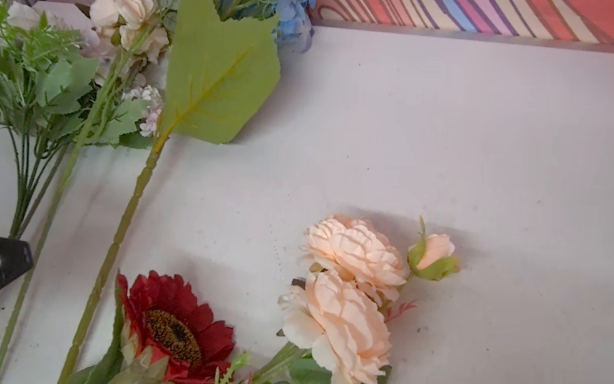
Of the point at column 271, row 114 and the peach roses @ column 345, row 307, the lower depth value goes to the peach roses @ column 345, row 307.
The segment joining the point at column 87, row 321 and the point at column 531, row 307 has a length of 33 cm.
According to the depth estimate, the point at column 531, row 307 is 28 cm from the camera.
